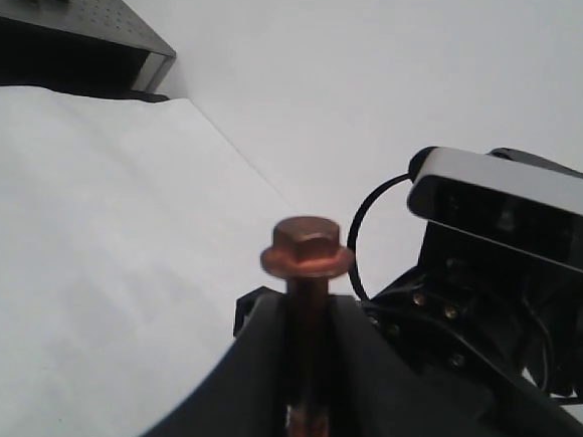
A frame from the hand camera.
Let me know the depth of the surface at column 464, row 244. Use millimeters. about 196 millimeters
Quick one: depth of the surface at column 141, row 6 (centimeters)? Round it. about 82 centimeters
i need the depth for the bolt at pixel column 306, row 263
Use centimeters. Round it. about 10 centimeters
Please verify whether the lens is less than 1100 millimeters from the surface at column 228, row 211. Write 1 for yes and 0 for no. 1
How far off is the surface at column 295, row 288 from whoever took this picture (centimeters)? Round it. about 10 centimeters
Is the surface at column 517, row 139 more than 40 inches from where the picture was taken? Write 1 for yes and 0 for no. 0
